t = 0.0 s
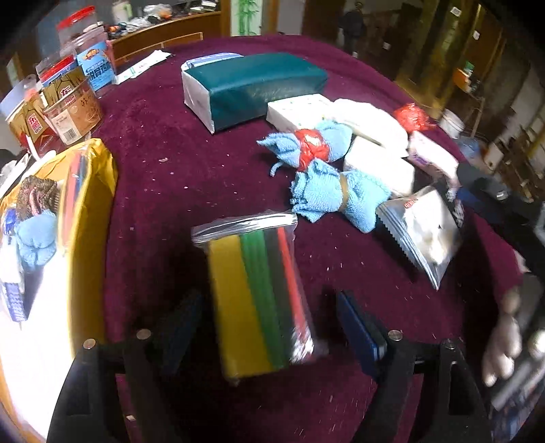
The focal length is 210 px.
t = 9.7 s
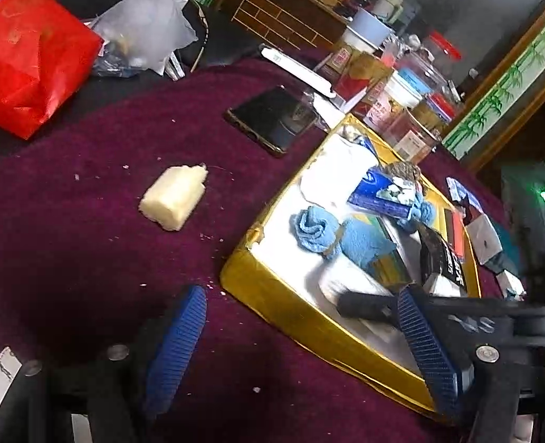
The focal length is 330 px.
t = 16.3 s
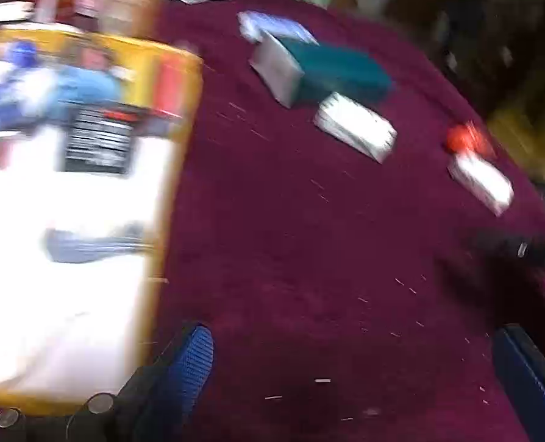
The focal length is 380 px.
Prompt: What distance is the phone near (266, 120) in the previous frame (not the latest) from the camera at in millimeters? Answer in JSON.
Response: {"estimate_mm": 344}

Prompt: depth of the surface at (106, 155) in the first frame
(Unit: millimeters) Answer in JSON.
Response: {"estimate_mm": 126}

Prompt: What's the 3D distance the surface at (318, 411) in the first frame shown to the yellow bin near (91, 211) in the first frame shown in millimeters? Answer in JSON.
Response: {"estimate_mm": 198}

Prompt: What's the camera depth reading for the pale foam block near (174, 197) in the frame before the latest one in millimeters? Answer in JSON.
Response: {"estimate_mm": 188}

